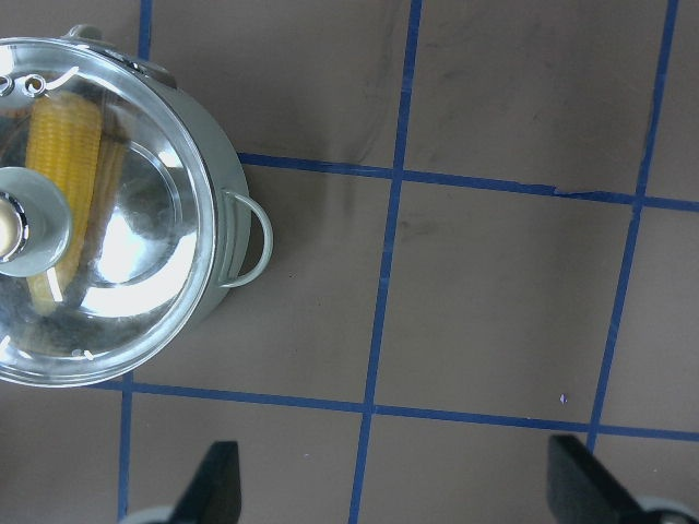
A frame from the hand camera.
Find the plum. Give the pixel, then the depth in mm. Not found.
